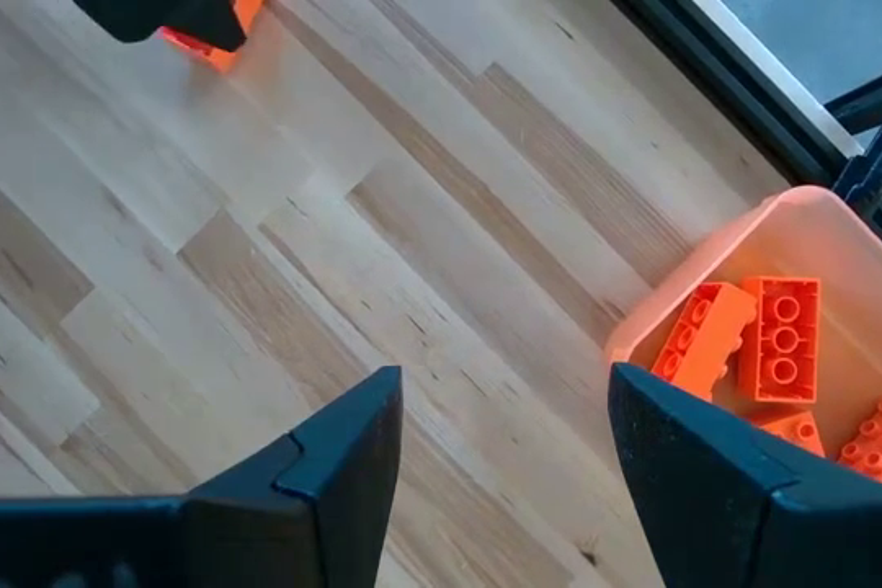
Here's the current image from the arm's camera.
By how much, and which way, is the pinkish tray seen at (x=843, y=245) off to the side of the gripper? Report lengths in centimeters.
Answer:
16.9 cm to the right.
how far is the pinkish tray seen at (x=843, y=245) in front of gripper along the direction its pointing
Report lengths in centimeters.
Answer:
14.6 cm.
